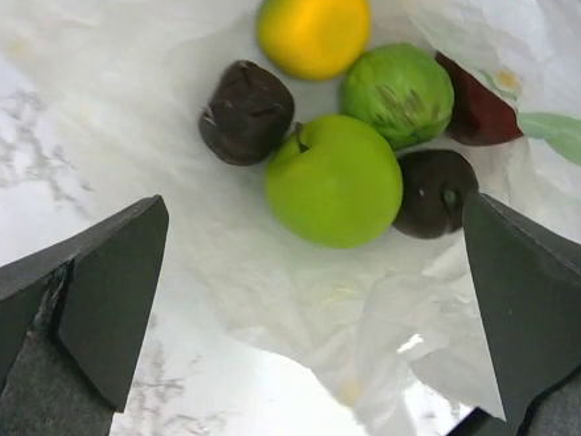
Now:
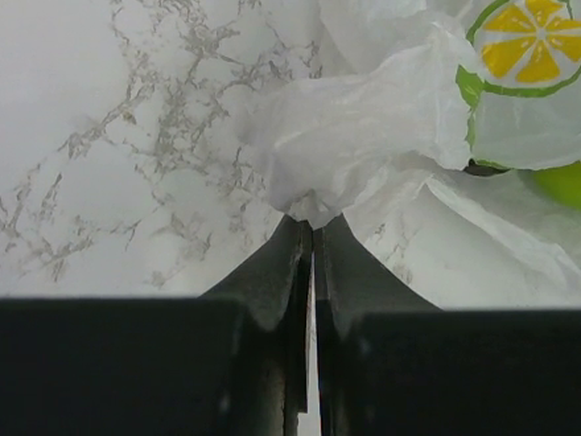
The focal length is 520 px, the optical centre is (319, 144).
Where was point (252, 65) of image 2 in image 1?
out of view
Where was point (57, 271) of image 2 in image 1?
out of view
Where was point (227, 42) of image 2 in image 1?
out of view
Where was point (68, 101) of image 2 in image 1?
out of view
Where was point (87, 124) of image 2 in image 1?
out of view
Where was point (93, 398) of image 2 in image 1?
on the gripper
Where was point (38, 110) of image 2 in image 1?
out of view
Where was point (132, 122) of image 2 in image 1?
out of view
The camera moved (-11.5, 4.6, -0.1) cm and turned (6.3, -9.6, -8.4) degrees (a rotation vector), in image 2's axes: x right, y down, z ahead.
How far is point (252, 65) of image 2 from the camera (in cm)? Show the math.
In image 1: out of view, so can't triangulate
Depth by eye ≈ 31.4 cm
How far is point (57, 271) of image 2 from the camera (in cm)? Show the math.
In image 1: out of view, so can't triangulate
Depth by eye ≈ 25.4 cm
